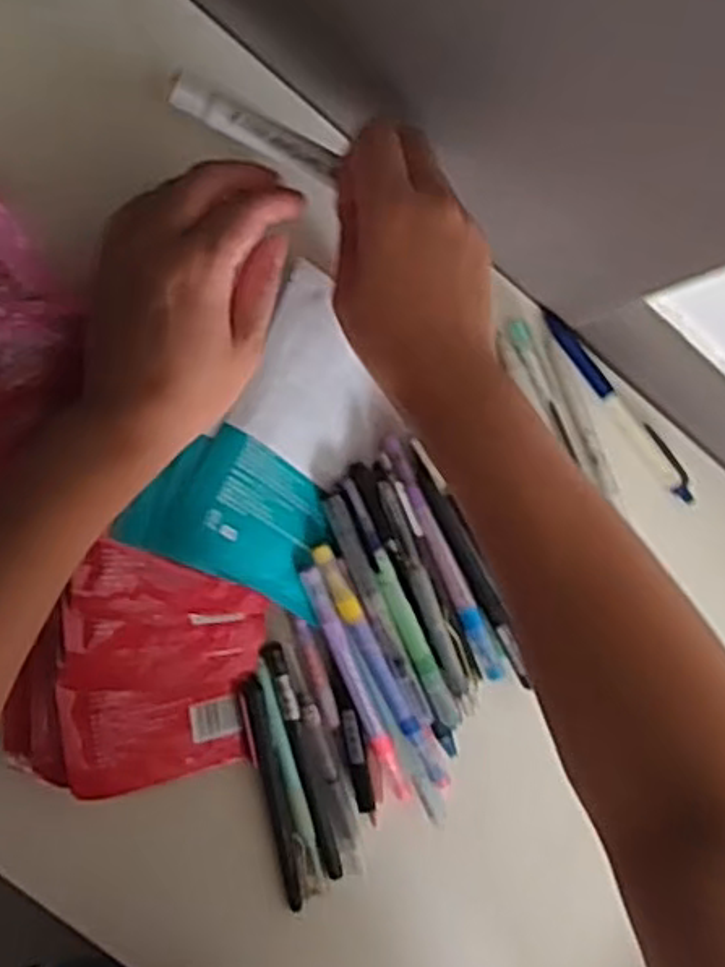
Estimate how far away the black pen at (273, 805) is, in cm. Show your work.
Edges: (247, 675), (301, 909)
Actual size parallel to the image plane ≈ 13.9 cm
Size in pixels = sqrt((301 - 247)^2 + (909 - 675)^2) = 240 px
Focal length ≈ 930 px
Distance = focal length * actual size / size in pixels = 930 * 13.9 / 240 = 53.9 cm
